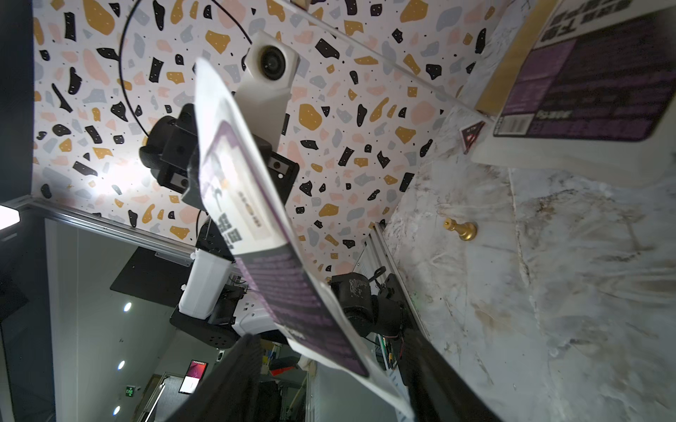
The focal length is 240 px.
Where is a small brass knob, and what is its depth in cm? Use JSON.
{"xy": [465, 229], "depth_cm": 37.1}
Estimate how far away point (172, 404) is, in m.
2.82
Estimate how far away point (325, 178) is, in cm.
68.2
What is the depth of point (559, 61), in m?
0.14
